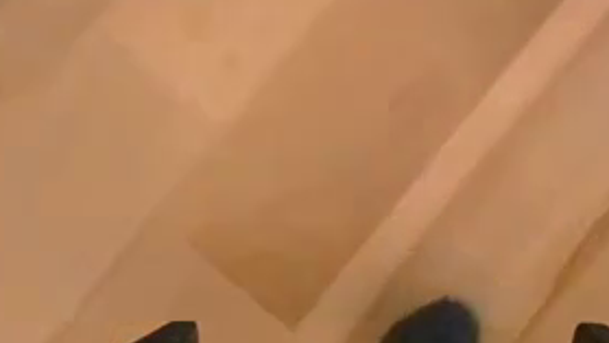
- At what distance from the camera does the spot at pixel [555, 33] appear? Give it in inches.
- Maybe 7.2 inches.
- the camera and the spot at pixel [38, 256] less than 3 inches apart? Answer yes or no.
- no
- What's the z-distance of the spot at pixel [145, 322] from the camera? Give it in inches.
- Looks like 7.2 inches.
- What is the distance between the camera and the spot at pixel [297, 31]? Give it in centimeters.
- Roughly 18.9 centimeters from the viewpoint.
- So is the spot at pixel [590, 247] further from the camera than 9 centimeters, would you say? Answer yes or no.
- yes
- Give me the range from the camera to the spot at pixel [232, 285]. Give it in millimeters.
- 183 millimeters from the camera.
